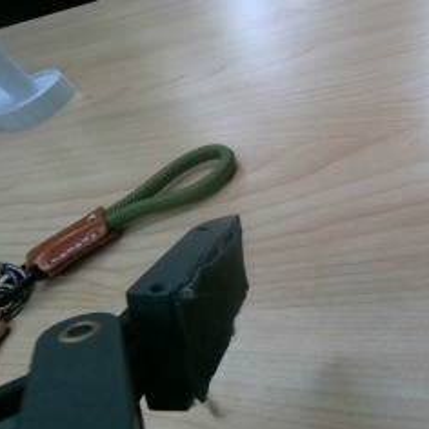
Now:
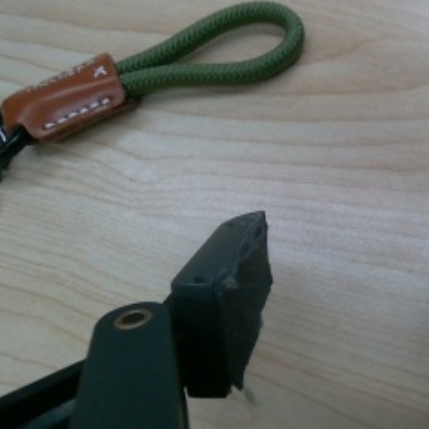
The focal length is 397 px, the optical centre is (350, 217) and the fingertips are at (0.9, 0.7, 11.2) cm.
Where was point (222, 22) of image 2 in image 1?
[177, 166]
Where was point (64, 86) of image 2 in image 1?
[68, 232]
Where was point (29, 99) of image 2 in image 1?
[45, 246]
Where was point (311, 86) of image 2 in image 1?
[241, 191]
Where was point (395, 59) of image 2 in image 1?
[303, 157]
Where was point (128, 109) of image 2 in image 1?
[111, 239]
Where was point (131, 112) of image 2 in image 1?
[115, 241]
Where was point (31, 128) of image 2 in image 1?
[42, 265]
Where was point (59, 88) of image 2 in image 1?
[64, 234]
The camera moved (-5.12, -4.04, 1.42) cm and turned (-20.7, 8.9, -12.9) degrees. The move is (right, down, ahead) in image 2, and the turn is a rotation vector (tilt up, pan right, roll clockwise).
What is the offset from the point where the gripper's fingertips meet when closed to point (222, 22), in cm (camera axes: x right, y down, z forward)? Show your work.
Match in image 1: (177, 166)
Lens distortion: small
Corrected for the turn = (177, 166) rotated by (20.7, -8.9, 12.9) degrees = (102, -64)
Parallax in x = 102 - 222 = -120 px
Pixels from centre = 102 - 350 = -248 px
Depth = (focal length * move right - pixels from centre * move ahead) / parallax = (397 * (-5.12) - (-248) * 1.42) / (-120) = (-2032.64 - (-352.16)) / (-120) = -1680.48 / (-120) = 14.0 cm
Right of the camera = (x - centre x) * depth / focal length = (222 - 350) * 14.0 / 397 = -4.5 cm
Down from the camera = (y - centre y) * depth / focal length = (22 - 217) * 14.0 / 397 = -6.9 cm
From the fingertips = (right, down, depth) - fingertips = (-4.5, -6.9, 14.0) - (0.9, 0.7, 11.2) = (-5.4, -7.6, 2.8) cm
Between the fingers? no
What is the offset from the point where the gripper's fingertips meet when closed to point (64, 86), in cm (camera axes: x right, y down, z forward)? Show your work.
Match in image 1: (68, 232)
Lens distortion: small
Corrected for the turn = (68, 232) rotated by (20.7, -8.9, 12.9) degrees = (-48, -14)
Parallax in x = -48 - 64 = -112 px
Pixels from centre = -48 - 350 = -398 px
Depth = (focal length * move right - pixels from centre * move ahead) / parallax = (397 * (-5.12) - (-398) * 1.42) / (-112) = (-2032.64 - (-565.16)) / (-112) = -1467.48 / (-112) = 13.1 cm
Right of the camera ~ -9.6 cm
Down from the camera ~ -4.4 cm
From the fingertips = (right, down, depth) - fingertips = (-9.6, -4.4, 13.1) - (0.9, 0.7, 11.2) = (-10.5, -5.1, 1.9) cm
Between the fingers? no
